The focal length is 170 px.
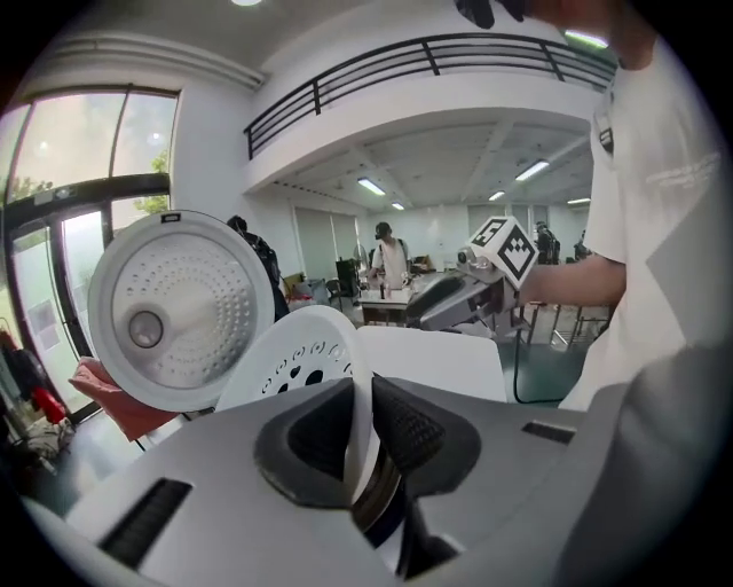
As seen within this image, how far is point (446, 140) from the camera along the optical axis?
1.859 metres

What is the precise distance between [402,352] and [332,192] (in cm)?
452.3

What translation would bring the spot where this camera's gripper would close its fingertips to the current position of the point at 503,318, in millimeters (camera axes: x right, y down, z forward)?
(207, -16, 108)

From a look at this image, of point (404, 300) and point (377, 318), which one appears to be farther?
point (377, 318)

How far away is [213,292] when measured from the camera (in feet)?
0.690

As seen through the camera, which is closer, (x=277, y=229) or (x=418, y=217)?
(x=277, y=229)

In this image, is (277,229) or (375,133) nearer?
(375,133)

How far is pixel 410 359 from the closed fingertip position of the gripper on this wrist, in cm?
50.0

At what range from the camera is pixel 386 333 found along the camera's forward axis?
75.2 cm

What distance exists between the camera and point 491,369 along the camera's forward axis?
1.361 feet

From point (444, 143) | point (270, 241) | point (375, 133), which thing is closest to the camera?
point (375, 133)

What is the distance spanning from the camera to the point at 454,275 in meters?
0.257

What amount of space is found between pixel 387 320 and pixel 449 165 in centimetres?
318.1

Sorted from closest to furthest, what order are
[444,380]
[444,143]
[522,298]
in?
[522,298]
[444,380]
[444,143]

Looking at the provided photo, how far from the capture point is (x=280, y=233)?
10.191 ft

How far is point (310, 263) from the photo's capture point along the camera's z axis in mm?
3975

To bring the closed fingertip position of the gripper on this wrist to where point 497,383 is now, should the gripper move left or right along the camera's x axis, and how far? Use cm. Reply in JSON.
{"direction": "right", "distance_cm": 35.9}

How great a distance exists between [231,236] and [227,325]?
0.135 m

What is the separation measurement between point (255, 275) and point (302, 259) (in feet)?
12.055

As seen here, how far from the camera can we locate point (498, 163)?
7.546 feet

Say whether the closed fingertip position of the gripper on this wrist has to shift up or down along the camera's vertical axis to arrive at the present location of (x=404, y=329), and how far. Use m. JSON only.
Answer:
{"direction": "down", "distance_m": 0.108}

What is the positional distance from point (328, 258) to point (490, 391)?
460.2cm

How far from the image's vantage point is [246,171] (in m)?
2.129

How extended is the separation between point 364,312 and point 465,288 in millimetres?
1933

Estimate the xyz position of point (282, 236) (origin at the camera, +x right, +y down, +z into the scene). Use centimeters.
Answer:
(-155.9, -112.9, 316.2)

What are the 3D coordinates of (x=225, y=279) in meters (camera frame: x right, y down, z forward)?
(-0.207, -0.022, 0.224)

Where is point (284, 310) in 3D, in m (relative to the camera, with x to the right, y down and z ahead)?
(-0.708, 0.152, 1.521)
